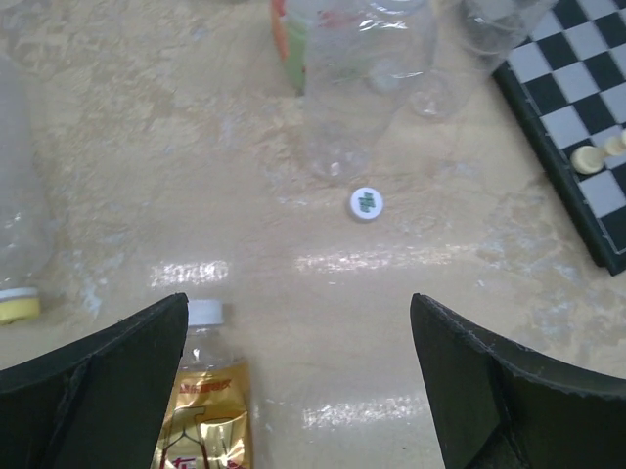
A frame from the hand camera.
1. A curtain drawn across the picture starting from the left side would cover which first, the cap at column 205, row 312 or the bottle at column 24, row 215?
the bottle
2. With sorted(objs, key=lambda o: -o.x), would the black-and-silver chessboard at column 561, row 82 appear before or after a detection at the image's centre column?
before
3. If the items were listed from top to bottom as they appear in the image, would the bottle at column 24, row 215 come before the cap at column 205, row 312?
yes
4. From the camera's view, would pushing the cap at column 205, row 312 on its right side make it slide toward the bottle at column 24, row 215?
yes
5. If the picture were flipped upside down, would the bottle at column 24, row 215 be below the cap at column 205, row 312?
yes
